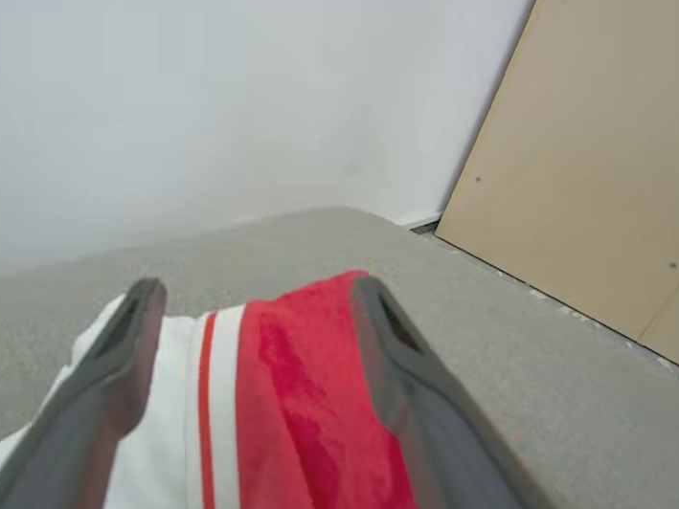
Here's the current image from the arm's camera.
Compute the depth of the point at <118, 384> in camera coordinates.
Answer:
Maybe 7.3 centimetres.
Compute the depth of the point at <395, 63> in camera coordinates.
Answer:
Maybe 88.5 centimetres.
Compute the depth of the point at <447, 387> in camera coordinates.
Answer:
Maybe 7.8 centimetres.
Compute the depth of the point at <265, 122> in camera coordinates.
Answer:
Maybe 72.9 centimetres.
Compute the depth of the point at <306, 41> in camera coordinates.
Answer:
Maybe 71.3 centimetres.
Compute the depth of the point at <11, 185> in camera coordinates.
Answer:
Maybe 47.9 centimetres.
